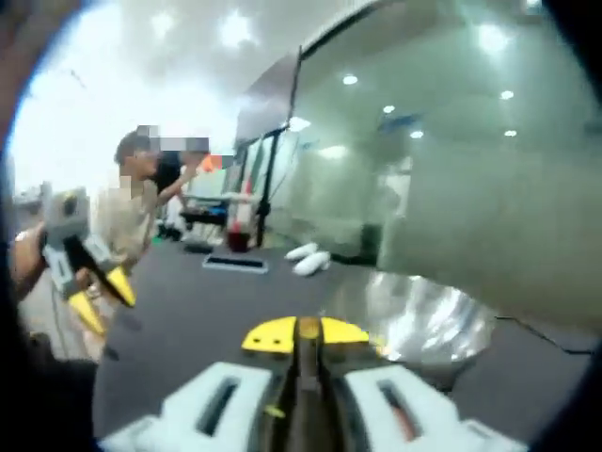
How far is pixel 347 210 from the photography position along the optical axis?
854mm

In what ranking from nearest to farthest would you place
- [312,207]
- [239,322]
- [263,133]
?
[239,322]
[263,133]
[312,207]

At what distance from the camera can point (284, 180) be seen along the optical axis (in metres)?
1.375

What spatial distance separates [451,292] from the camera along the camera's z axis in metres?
0.210

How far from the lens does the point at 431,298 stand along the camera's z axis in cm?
22.8

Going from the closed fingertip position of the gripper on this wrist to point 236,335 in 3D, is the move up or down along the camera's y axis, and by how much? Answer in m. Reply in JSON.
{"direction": "down", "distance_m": 0.087}

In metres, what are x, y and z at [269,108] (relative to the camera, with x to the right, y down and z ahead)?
(-0.163, -0.486, 0.695)

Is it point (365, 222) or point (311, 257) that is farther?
point (365, 222)

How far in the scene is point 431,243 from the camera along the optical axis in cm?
52.8

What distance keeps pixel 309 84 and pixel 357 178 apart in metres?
0.893

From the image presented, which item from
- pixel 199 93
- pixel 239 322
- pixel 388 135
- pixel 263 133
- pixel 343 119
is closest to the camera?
pixel 239 322

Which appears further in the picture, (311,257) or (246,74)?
(246,74)

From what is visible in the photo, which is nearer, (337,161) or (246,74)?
(337,161)

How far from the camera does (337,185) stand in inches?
36.01

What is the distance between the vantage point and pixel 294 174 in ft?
4.098

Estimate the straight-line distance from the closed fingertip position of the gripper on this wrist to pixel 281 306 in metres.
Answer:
0.220

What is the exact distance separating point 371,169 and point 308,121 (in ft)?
2.126

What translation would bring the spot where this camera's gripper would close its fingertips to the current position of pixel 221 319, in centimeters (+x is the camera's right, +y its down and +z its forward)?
(-14.0, 8.0, 11.8)

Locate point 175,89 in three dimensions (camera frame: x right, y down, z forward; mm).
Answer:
(-1967, -2017, 1860)

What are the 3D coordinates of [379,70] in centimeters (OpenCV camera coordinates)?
(32.5, -72.7, 65.6)

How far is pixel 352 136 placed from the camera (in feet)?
2.704

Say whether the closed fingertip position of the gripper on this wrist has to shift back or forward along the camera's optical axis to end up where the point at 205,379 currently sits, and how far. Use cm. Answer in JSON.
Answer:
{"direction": "back", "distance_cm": 8.4}

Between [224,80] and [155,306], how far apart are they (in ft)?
10.111

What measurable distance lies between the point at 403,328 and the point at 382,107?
2.622 feet

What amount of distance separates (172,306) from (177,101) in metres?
3.138

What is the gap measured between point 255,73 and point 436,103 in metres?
2.722

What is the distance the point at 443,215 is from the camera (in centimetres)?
49.4
